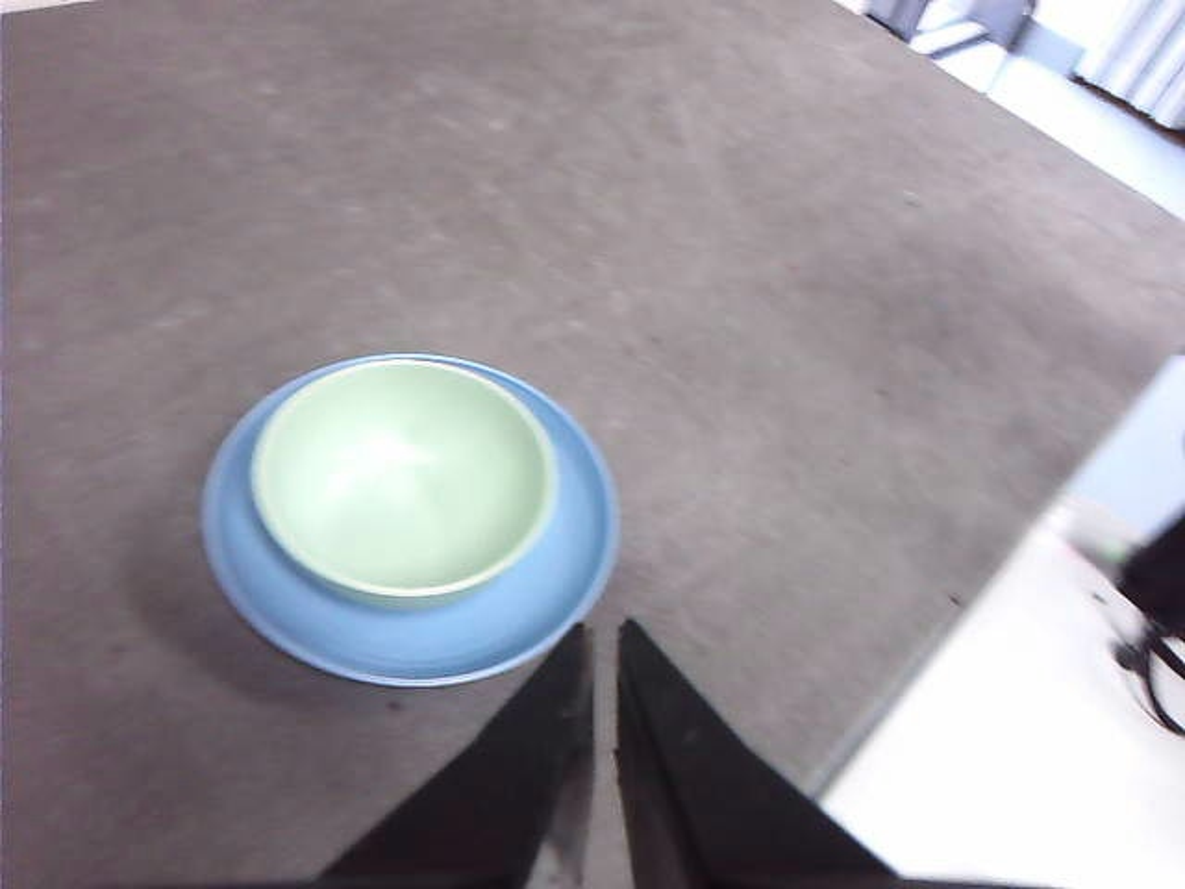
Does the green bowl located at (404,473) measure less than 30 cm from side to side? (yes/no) yes
